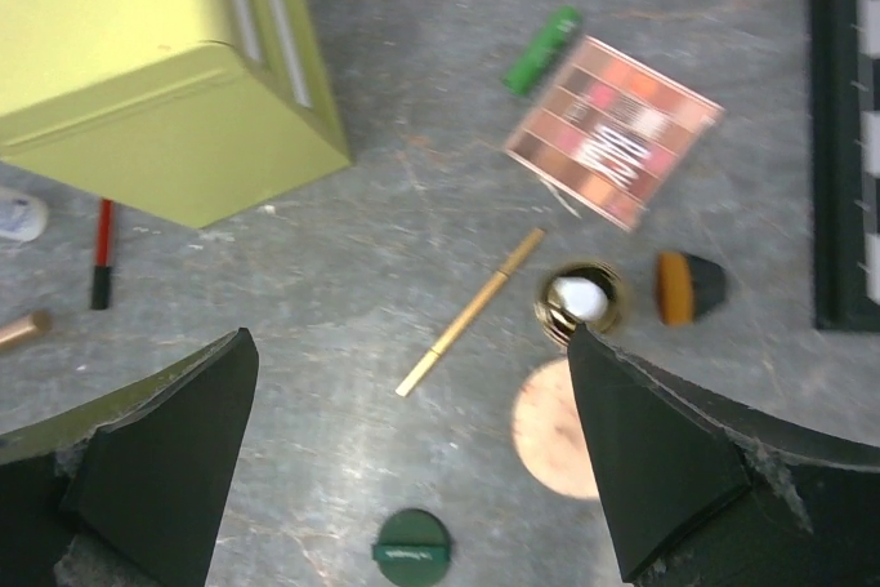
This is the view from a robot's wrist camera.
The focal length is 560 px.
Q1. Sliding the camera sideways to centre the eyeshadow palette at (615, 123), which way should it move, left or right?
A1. right

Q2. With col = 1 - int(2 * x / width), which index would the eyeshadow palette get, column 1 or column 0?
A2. column 0

